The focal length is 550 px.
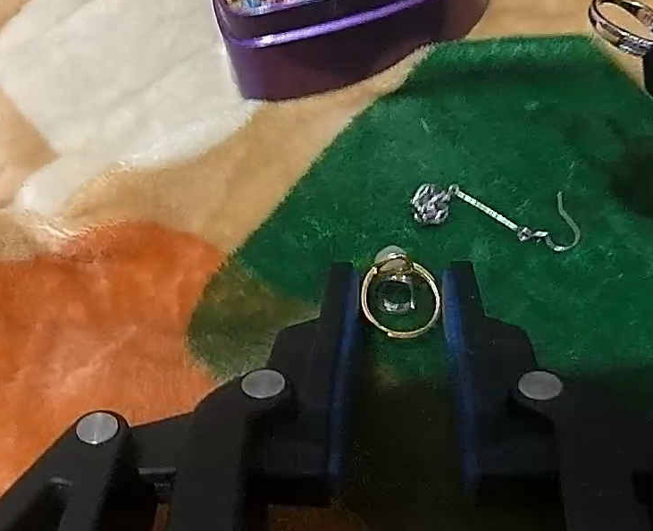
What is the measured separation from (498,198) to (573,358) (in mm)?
49

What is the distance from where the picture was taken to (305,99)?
16.7cm

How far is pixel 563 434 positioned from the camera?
0.230ft

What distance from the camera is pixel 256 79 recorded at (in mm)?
160

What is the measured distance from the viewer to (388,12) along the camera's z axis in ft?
0.49

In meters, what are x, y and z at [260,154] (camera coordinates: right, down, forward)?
(-0.020, -0.032, 0.160)

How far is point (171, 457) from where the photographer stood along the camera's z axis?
0.08 m

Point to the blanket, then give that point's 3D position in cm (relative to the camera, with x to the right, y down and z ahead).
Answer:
[45, 66], at (-11.5, -7.2, 18.9)

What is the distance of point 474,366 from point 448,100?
0.321 ft

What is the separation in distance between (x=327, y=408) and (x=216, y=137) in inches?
4.01

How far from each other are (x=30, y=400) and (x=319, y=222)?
0.289 feet

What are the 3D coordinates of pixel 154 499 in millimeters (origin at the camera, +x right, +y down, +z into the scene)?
(-27, 37, 77)

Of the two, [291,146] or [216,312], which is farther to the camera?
[291,146]

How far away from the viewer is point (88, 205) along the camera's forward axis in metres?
0.15

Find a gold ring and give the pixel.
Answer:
(400, 300)

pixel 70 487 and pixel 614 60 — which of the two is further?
pixel 614 60

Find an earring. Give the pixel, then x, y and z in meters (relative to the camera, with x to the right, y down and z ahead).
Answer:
(492, 216), at (0.044, -0.012, 0.141)

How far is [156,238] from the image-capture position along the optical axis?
151 mm

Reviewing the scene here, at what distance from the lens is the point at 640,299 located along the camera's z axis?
0.12 metres

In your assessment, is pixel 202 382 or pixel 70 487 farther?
pixel 202 382
